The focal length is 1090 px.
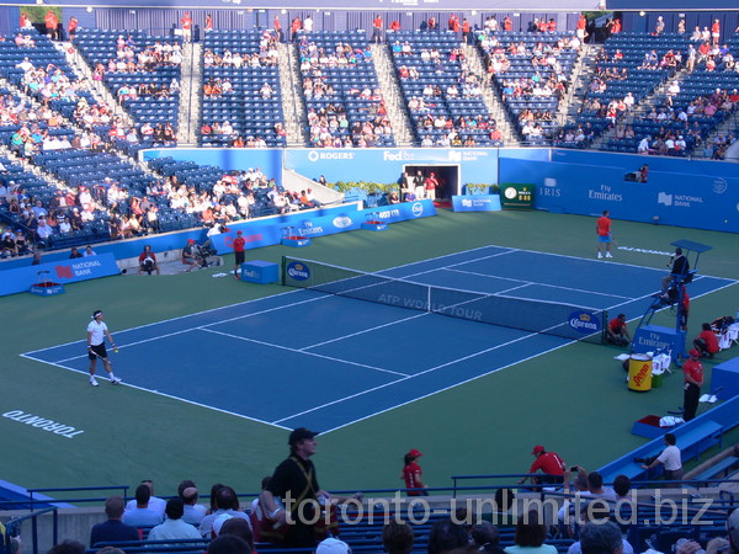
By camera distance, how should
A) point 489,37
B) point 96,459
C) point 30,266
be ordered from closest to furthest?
point 96,459
point 30,266
point 489,37

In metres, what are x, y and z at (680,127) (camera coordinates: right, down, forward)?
(12.51, -6.02, 43.72)

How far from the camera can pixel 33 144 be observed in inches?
1517

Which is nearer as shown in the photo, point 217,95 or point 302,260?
point 302,260

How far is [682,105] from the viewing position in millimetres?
45125

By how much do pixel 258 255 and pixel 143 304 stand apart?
6879mm

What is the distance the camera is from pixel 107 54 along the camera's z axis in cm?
4653

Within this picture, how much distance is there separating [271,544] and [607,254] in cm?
2769

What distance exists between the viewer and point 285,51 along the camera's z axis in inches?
1967

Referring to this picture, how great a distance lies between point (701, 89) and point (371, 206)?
14.9m

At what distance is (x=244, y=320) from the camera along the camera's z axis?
26922 mm

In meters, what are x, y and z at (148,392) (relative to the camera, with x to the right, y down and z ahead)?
(-4.36, 2.27, 21.44)

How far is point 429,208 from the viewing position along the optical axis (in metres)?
42.4

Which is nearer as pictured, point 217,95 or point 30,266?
point 30,266

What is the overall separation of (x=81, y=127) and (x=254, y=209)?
8210mm

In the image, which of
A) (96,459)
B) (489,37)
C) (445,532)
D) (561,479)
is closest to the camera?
(445,532)

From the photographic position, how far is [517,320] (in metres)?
26.4

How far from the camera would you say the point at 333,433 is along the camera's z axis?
19281 millimetres

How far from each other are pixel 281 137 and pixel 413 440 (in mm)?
26906

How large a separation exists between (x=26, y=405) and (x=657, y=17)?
4035 cm

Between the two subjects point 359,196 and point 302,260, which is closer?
point 302,260

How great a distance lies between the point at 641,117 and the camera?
45.7 m

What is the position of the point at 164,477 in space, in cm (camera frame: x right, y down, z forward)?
(-328, 320, 1741)
